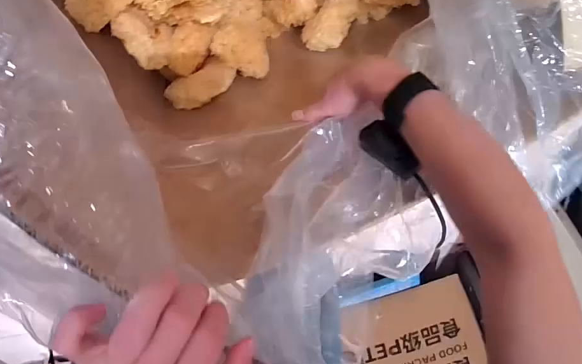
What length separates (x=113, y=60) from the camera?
2.035ft

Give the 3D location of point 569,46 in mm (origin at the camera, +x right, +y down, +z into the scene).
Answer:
(285, -127, 297)

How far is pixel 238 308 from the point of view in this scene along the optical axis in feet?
1.179

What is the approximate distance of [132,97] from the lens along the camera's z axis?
641 mm

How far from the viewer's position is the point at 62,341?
0.156 meters

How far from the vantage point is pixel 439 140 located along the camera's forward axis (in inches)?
12.18

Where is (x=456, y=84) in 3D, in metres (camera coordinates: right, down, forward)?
(0.173, -0.097, 0.366)

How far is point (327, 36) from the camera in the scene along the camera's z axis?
594 mm

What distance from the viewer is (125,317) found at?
166 millimetres

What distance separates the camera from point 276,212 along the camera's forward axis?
1.297 feet

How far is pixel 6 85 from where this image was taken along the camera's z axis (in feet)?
0.351
